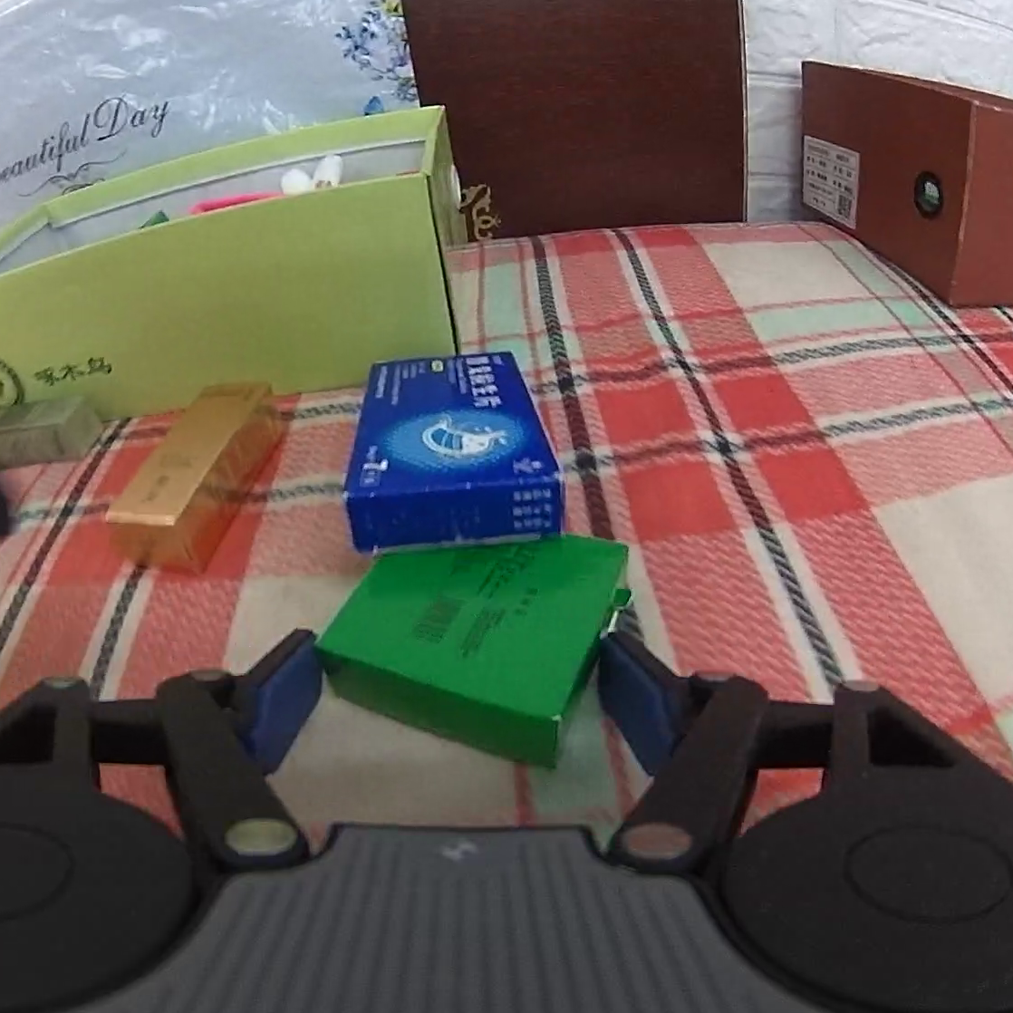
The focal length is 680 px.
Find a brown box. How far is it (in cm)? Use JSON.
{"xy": [1001, 201], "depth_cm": 22.9}
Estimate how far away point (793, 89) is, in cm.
36.4
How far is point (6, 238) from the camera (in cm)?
32.7
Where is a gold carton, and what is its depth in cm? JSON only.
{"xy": [176, 508], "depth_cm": 19.7}
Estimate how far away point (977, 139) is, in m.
0.21
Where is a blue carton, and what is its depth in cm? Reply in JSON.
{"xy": [453, 459], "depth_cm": 17.9}
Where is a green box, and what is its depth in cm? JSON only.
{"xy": [473, 647], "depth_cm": 13.2}
